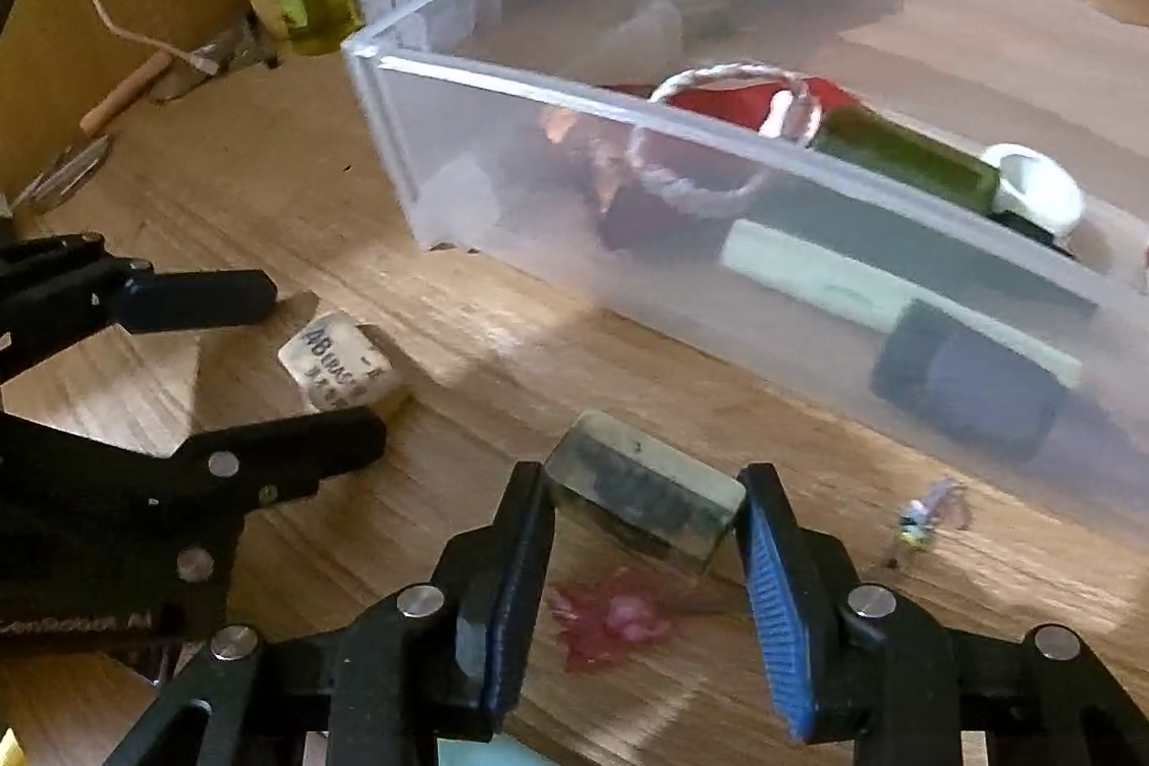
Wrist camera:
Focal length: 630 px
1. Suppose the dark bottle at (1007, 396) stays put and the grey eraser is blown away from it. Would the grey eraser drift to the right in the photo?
no
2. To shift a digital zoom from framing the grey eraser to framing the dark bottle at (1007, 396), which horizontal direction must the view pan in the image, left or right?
right
